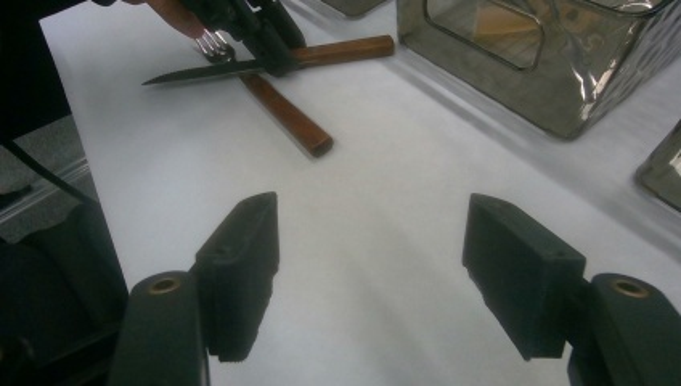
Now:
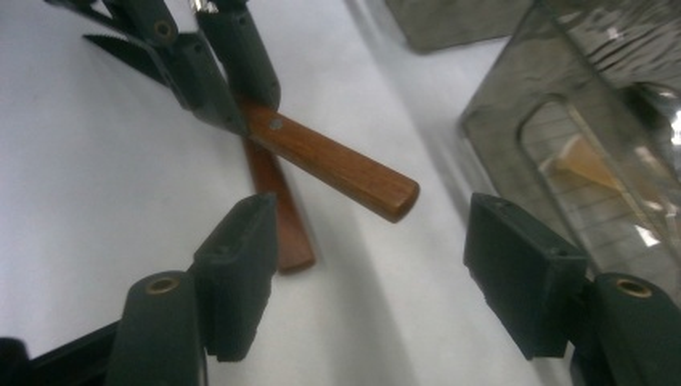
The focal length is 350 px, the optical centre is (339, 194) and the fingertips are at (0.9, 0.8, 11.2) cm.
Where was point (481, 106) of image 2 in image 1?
[408, 29]
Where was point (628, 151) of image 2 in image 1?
out of view
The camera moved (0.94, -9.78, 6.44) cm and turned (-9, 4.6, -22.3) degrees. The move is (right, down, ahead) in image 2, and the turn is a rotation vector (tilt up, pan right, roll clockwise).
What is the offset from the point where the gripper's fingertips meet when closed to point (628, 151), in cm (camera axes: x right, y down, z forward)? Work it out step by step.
Same point in image 1: out of view, so can't triangulate
Depth by eye ~ 10.7 cm
Right of the camera ~ 9.0 cm
Down from the camera ~ -1.3 cm
From the fingertips = (right, down, depth) - fingertips = (9.0, -1.3, 10.7) - (0.9, 0.8, 11.2) = (8.1, -2.1, -0.5) cm
Would the fingertips close on that exact spot? no
